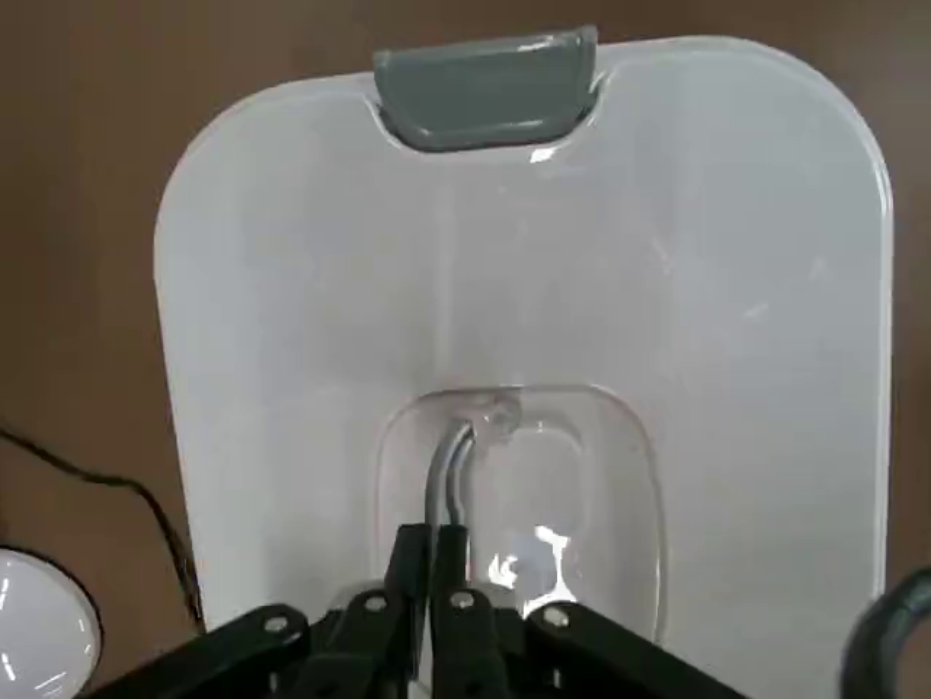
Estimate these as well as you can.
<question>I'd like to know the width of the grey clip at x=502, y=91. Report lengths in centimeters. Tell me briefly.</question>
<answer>2.7 cm, roughly.</answer>
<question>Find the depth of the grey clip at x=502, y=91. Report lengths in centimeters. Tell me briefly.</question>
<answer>15.2 cm.</answer>
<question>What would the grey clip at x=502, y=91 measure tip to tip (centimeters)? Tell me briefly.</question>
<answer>Approximately 5.7 cm.</answer>
